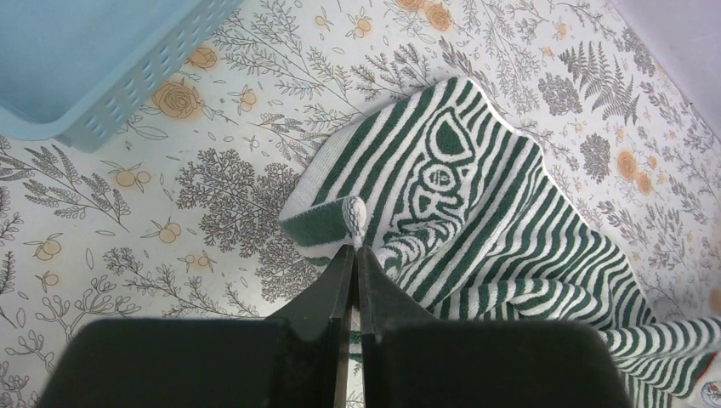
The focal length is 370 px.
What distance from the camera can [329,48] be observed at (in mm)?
318

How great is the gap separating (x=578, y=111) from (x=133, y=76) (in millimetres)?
463

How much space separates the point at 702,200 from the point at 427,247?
0.513m

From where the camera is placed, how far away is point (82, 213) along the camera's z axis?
0.237 m

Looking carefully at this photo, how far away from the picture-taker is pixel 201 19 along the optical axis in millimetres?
233

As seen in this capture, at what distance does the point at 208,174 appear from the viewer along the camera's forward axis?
0.270 meters

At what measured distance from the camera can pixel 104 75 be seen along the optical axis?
24.7cm

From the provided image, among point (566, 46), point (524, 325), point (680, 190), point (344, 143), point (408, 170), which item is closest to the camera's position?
point (524, 325)

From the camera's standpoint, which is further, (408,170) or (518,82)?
(518,82)

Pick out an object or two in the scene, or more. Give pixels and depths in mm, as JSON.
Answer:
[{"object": "striped towel", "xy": [510, 242], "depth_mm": 360}]

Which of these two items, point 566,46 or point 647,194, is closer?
point 566,46

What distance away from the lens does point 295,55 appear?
1.000 feet

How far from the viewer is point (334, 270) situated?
115 mm

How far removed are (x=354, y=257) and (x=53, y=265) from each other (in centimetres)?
21.7

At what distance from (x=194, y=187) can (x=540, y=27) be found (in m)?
0.423

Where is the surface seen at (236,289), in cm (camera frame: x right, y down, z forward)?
(-9.3, 6.1, 27.0)

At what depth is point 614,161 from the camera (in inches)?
18.23

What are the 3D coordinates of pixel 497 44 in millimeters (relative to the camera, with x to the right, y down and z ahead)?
(149, -179, 399)
